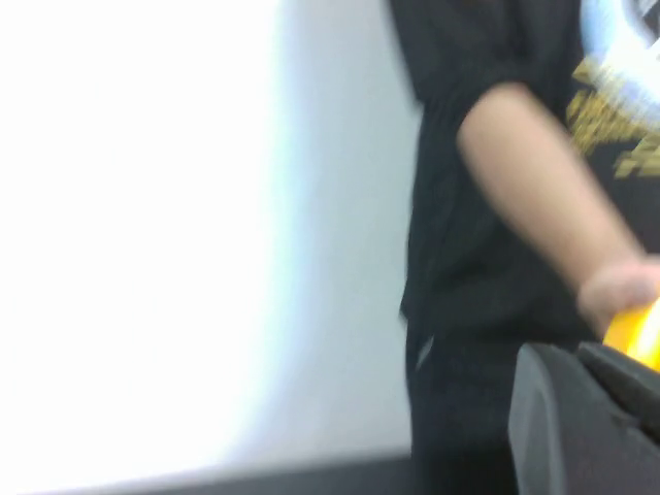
Prompt: If I drew a straight line from the spot at (x=202, y=157) to the spot at (x=47, y=105), how long would it be? (Unit: metres)
Response: That's roughly 0.155 m.

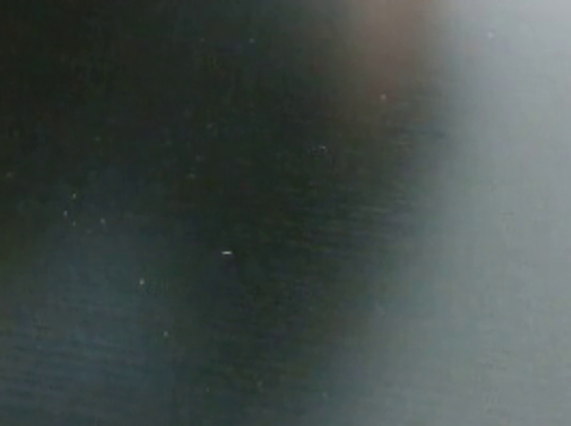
Prompt: If I drew a straight line from the spot at (x=93, y=366) to the spot at (x=565, y=414), how long would it be? (Unit: metres)
Response: That's roughly 0.134 m.

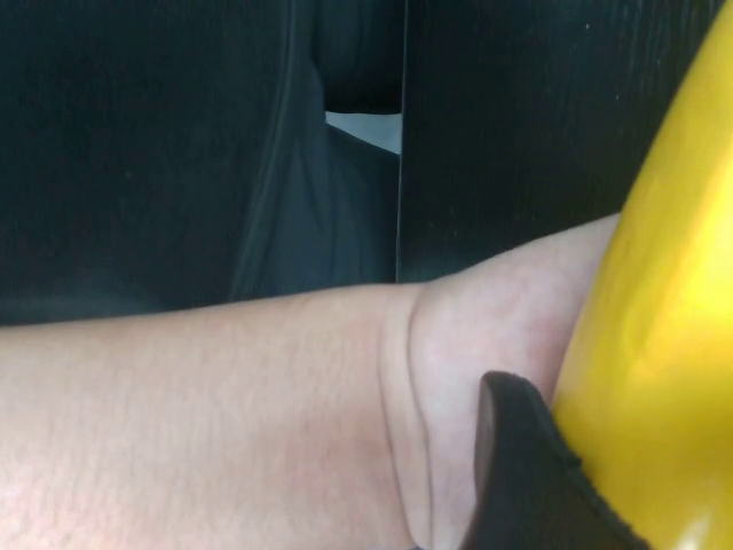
Prompt: If I drew a straight line from the spot at (x=142, y=422) to the spot at (x=189, y=425), how long would it be? (Unit: metres)
Response: That's roughly 0.011 m.

